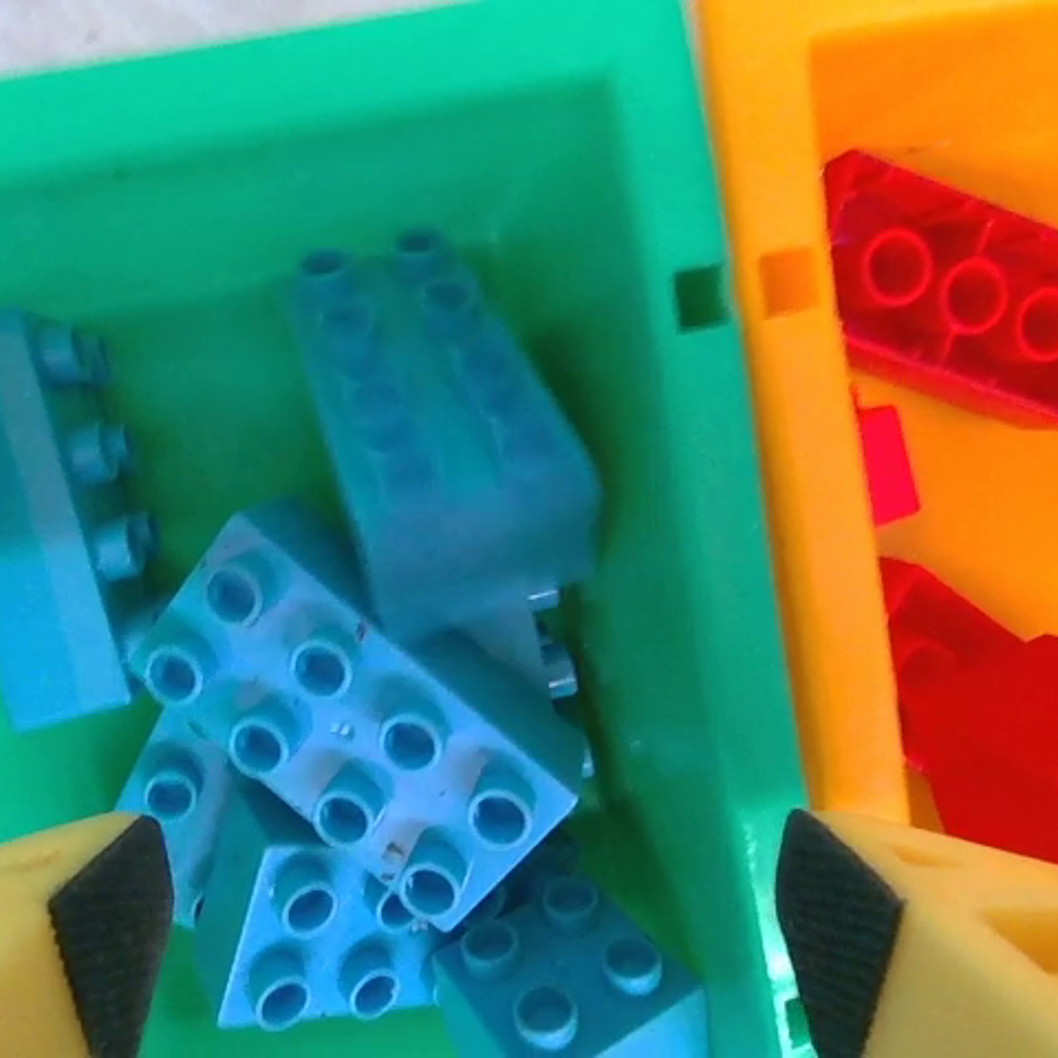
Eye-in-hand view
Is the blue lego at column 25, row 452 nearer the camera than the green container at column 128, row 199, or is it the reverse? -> green container
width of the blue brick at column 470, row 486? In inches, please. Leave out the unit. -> 1.3
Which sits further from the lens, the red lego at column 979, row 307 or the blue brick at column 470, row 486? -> red lego
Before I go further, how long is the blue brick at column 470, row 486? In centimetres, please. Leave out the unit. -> 6.1
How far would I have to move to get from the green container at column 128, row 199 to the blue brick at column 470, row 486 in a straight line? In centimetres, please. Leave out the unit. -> 5.5
